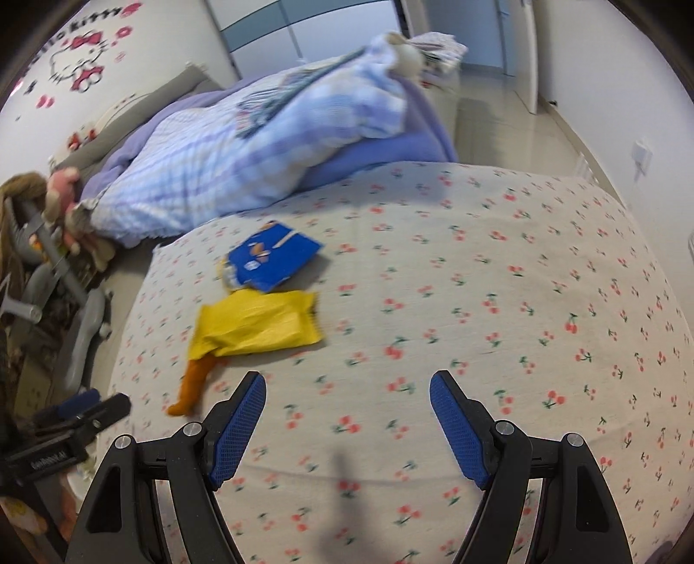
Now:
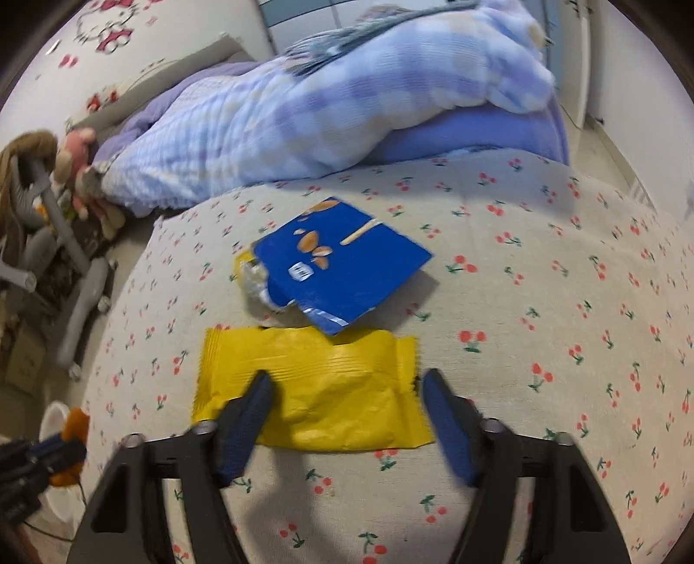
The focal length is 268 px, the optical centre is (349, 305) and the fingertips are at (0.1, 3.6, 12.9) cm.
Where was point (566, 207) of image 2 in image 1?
[437, 195]
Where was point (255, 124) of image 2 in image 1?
[221, 172]
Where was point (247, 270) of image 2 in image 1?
[224, 270]
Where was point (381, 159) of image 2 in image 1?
[307, 187]
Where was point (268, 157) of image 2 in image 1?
[233, 196]
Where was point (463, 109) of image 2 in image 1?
[351, 144]
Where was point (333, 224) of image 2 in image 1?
[270, 237]
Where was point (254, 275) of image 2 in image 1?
[228, 271]
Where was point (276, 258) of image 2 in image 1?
[239, 260]
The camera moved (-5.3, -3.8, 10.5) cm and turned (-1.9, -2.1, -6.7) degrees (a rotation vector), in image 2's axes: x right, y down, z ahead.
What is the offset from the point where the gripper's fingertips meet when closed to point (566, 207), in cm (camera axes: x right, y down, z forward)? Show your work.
Match in image 1: (437, 195)
Lens distortion: too large to triangulate
Depth by eye ≈ 14.9 cm
Right of the camera ≈ 17.1 cm
Down from the camera ≈ -7.7 cm
From the fingertips = (right, down, depth) - fingertips = (17.1, -7.7, 14.9) - (0.1, 3.6, 12.9) = (17.0, -11.3, 2.0) cm
Would closing now pinch that exact spot? no
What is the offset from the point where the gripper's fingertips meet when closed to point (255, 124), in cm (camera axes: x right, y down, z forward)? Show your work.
Match in image 1: (221, 172)
Lens distortion: too large to triangulate
Depth by eye ≈ 21.0 cm
Right of the camera ≈ -9.3 cm
Down from the camera ≈ -18.0 cm
From the fingertips = (right, down, depth) - fingertips = (-9.3, -18.0, 21.0) - (0.1, 3.6, 12.9) = (-9.4, -21.6, 8.1) cm
Would closing now pinch that exact spot? no
